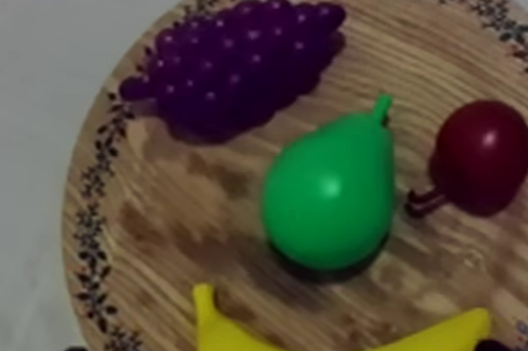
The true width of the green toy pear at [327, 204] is 2.4 inches.
